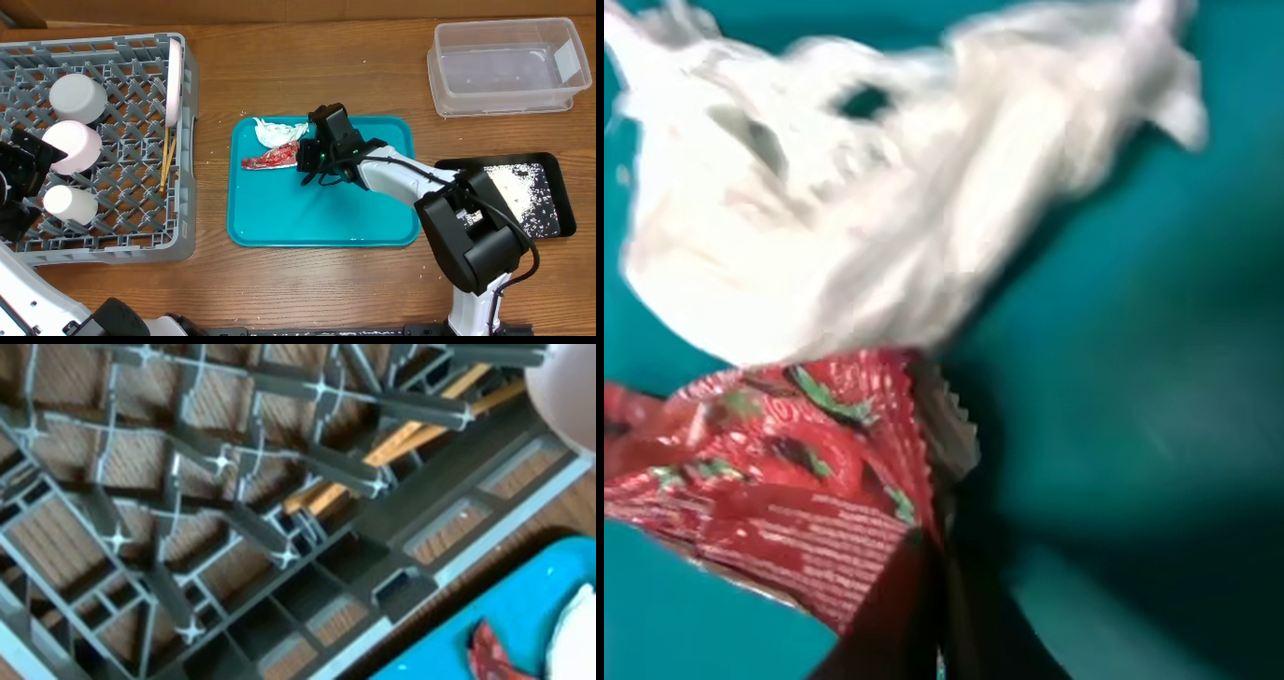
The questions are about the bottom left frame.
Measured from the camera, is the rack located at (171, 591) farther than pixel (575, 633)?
no
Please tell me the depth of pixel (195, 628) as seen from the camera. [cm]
33.3 centimetres
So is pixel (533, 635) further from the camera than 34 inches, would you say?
no
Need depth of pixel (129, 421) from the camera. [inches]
14.3 inches
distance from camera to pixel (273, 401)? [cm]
39.2 centimetres
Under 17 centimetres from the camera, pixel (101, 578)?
no
